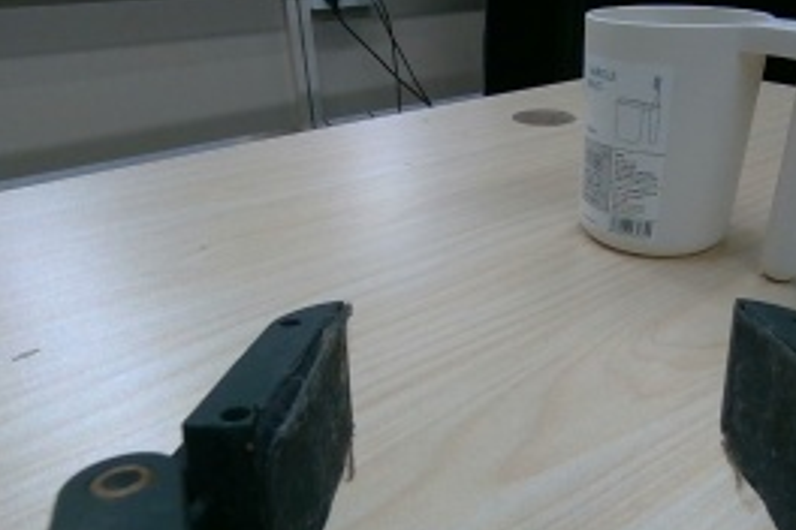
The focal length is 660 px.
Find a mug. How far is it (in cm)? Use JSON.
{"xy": [661, 130], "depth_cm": 26.0}
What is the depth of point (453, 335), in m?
0.239
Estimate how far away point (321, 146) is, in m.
0.441
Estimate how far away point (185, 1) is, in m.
1.393
